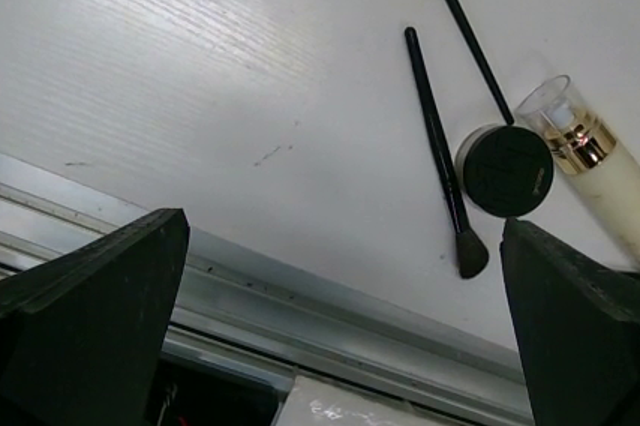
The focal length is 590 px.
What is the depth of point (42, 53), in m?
0.351
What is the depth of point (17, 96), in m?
0.352
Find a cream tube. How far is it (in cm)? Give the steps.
Pixel: (595, 162)
Endpoints: (585, 203), (637, 163)
Span in the image = √((637 - 585)² + (203 - 163)²) = 66 px
Actual span ≈ 4.4 cm
Distance from the camera = focal length · actual span / span in the image = 590 · 4.4 / 66 = 39.3 cm
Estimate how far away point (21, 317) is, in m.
0.080
